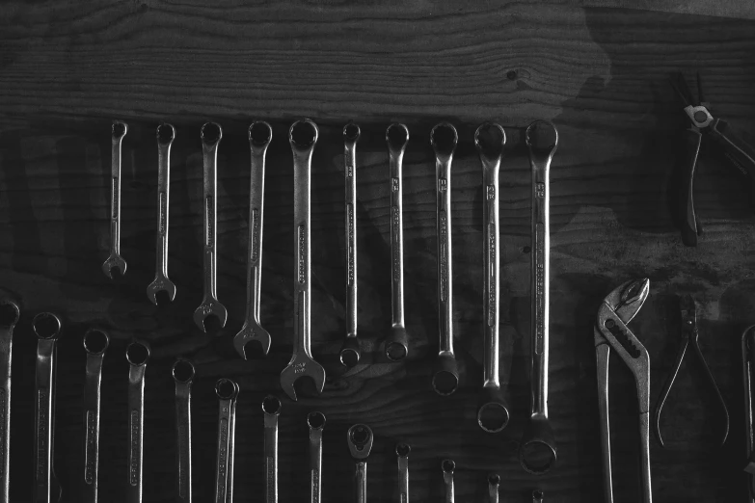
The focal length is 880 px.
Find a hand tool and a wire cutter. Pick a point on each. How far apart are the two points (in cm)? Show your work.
Hand tool: pixel (539, 297), depth ≈ 69.2 cm
Wire cutter: pixel (686, 341), depth ≈ 69.6 cm
Gap in the image plane ≈ 12.2 cm
Depth gap = 69.6 − 69.2 = 0.4 cm
Total distance = √(gap in the image plane² + depth gap²) = √(12.2² + 0.4²) = 12.2 cm
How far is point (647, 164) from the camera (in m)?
0.711
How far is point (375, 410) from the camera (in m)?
0.714
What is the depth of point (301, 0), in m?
0.727
